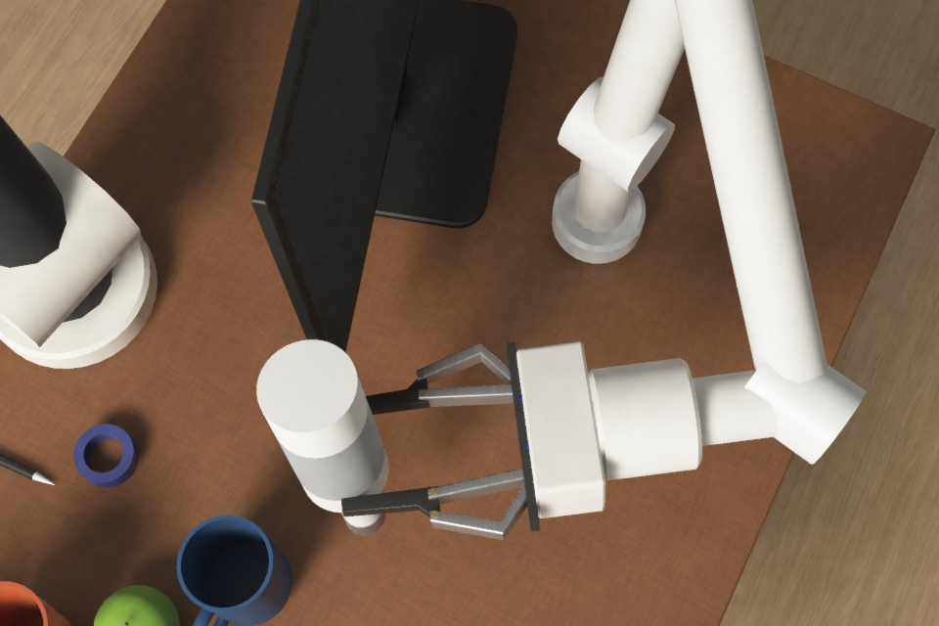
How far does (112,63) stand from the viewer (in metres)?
2.086

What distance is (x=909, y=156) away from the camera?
117.5 cm

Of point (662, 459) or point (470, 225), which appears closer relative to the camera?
point (662, 459)

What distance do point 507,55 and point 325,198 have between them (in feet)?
1.375

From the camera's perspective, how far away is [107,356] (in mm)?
1113

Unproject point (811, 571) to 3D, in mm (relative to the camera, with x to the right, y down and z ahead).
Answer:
(468, 355, 1829)

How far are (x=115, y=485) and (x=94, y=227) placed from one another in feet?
0.714

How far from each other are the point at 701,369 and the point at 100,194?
50.3 centimetres

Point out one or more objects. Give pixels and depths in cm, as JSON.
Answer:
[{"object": "monitor", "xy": [353, 132], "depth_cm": 89.7}, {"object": "bottle", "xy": [325, 426], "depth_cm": 77.1}]

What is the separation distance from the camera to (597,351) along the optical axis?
1.120 meters

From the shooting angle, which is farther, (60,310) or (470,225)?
(470,225)

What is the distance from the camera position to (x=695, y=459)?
2.810ft

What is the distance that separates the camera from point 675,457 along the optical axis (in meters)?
0.853

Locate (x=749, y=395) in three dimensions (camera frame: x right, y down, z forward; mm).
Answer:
(180, 53, 859)

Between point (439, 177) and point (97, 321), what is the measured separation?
1.026 feet

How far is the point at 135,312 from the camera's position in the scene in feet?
3.605

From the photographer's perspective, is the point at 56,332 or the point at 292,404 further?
the point at 56,332

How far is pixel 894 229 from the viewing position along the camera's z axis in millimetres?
1989
